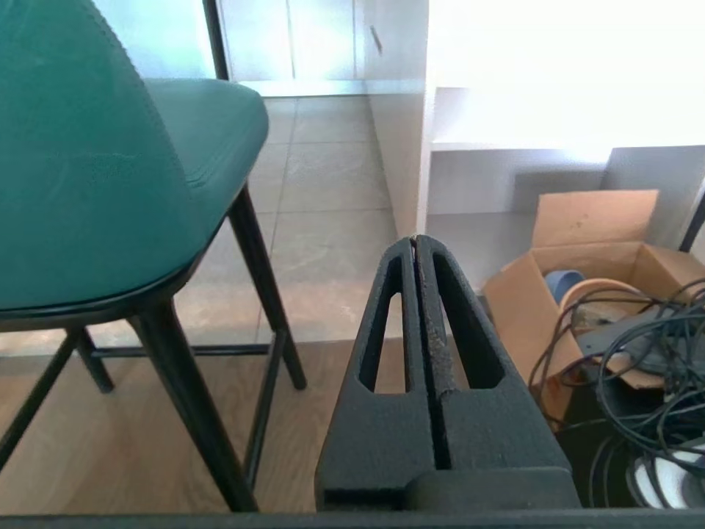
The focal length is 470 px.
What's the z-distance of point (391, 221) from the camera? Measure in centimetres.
142.2

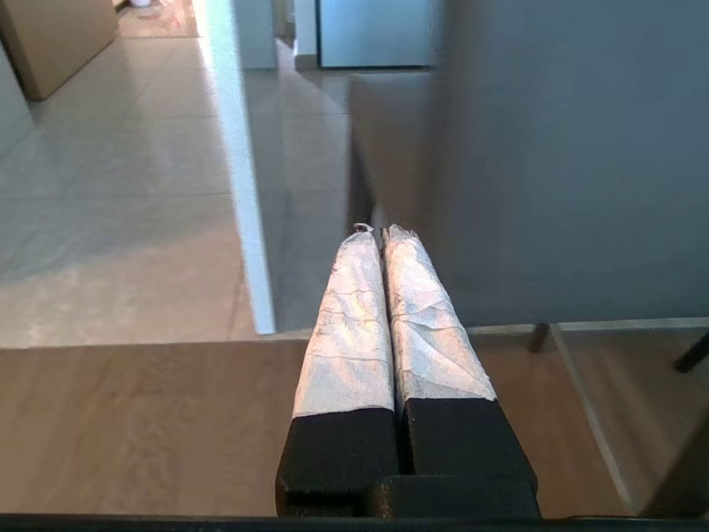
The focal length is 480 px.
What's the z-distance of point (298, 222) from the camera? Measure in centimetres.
134.6

